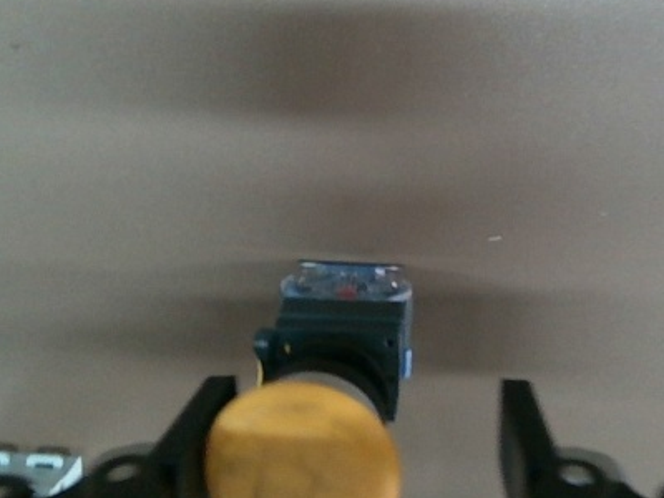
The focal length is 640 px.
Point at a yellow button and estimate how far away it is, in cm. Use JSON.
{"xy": [302, 463], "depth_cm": 12.0}
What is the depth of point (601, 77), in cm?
18.0
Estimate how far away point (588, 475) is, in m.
0.111
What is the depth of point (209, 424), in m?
0.134
